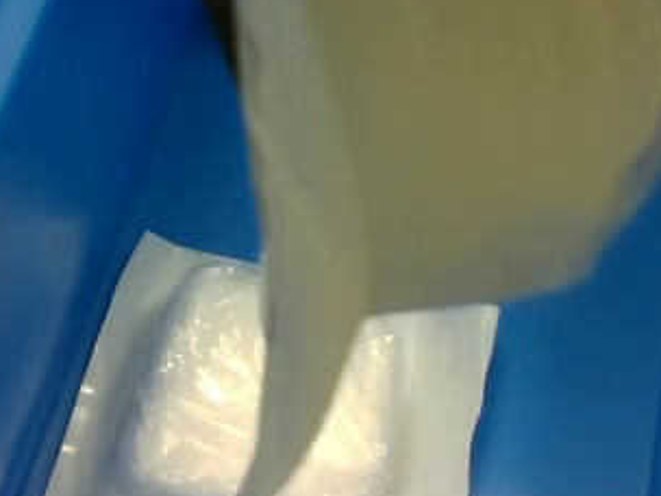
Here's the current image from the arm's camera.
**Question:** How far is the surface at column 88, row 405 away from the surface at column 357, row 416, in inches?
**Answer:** 2.2

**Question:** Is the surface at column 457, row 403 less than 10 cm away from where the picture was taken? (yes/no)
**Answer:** No.

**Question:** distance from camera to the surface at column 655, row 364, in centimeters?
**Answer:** 30.6

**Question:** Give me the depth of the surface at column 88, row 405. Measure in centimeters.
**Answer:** 27.7

